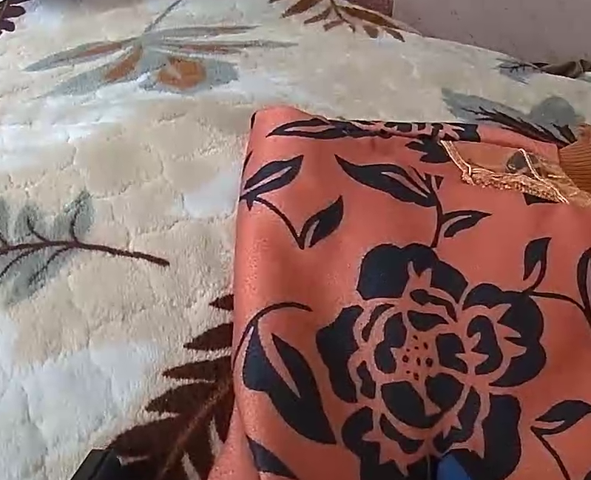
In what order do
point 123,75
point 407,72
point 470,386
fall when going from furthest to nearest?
1. point 407,72
2. point 123,75
3. point 470,386

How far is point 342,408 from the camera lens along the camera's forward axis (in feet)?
0.343

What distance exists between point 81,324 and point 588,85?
43.5cm

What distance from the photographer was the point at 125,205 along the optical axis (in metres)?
0.173

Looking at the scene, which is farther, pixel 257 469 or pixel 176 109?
pixel 176 109

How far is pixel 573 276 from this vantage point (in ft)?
0.461

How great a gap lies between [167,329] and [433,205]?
103 millimetres

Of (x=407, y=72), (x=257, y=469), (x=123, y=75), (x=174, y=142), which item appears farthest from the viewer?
(x=407, y=72)

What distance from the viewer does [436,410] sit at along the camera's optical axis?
0.108 meters

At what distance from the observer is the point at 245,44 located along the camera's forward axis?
0.291m

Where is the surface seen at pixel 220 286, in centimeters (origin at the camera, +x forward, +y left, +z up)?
(15.1, 2.5, -1.5)

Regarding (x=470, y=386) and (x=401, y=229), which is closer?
(x=470, y=386)

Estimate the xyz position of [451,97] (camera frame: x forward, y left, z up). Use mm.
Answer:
(269, -98, 94)

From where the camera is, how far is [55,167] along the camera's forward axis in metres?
0.188

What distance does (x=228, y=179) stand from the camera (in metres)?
0.186

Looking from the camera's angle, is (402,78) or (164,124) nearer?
(164,124)

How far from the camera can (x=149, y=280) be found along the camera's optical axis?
0.150 metres

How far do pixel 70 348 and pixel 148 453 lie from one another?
0.145 ft

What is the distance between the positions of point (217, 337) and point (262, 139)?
0.079 m

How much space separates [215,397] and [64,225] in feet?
0.314

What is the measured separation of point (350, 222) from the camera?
14.7 cm

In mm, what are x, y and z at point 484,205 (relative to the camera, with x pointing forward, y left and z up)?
(166, -73, 16)

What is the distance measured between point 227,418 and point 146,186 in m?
0.104
